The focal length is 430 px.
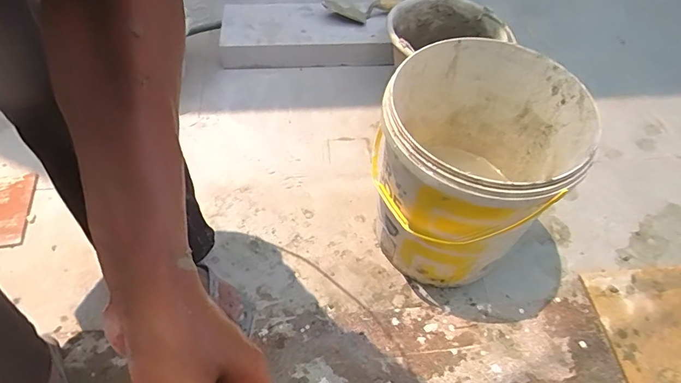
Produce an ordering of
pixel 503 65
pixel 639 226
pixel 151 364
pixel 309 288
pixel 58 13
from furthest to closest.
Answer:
pixel 639 226
pixel 309 288
pixel 503 65
pixel 58 13
pixel 151 364

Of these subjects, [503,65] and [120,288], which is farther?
[503,65]

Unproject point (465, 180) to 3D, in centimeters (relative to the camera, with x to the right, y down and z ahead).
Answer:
(16.2, -1.4, 56.1)

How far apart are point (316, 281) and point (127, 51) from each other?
0.653 meters

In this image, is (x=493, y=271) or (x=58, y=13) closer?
(x=58, y=13)

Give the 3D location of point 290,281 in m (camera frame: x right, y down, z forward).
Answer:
(-0.097, 0.173, 0.837)

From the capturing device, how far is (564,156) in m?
0.732

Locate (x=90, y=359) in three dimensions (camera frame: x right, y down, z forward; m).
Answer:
(-0.422, 0.284, 0.735)

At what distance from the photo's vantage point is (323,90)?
115.5 centimetres

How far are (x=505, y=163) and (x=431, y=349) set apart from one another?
0.384 meters

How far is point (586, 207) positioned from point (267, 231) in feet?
2.387

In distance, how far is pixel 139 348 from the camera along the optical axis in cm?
22.2

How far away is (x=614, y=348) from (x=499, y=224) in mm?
412

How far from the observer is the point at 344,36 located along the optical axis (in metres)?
1.192

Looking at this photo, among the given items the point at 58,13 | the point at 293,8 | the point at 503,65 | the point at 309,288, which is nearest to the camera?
the point at 58,13

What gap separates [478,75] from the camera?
29.32 inches

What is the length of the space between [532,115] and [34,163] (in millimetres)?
1126

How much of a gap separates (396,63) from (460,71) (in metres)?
0.341

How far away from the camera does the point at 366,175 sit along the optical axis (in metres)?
1.005

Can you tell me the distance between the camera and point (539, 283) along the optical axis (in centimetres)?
86.0

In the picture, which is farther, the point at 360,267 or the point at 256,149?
the point at 256,149

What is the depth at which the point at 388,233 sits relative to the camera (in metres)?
0.814

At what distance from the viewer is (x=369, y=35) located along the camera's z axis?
116.3 centimetres
